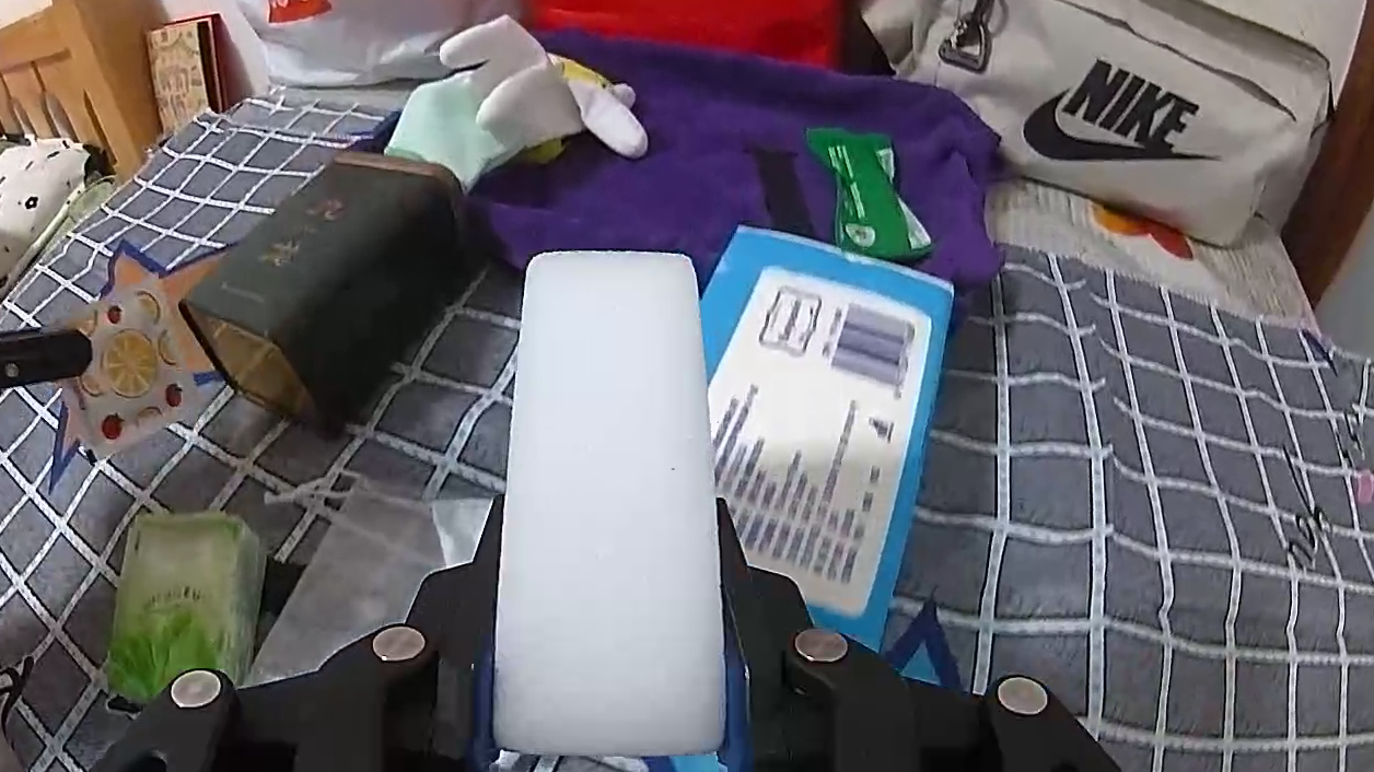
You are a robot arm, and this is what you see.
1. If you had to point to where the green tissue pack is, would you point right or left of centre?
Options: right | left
left
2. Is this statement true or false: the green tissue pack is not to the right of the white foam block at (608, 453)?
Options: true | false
true
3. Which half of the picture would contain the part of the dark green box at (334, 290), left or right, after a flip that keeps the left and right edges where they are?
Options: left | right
left
